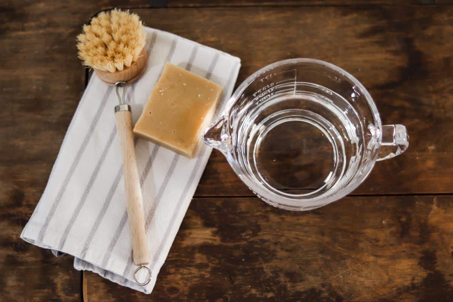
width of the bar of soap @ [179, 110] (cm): 6
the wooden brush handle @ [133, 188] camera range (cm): 54
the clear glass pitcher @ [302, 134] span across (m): 0.13
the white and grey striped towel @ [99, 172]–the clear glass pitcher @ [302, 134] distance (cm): 18
